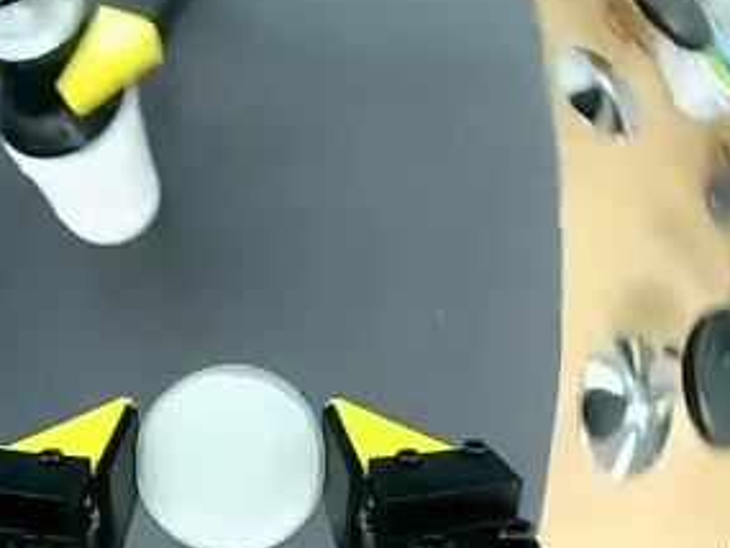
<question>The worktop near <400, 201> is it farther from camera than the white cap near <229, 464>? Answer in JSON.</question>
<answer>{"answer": true}</answer>
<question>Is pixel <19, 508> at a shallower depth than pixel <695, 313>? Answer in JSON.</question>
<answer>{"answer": true}</answer>
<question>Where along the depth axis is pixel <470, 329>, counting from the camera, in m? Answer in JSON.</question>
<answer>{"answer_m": 0.349}</answer>
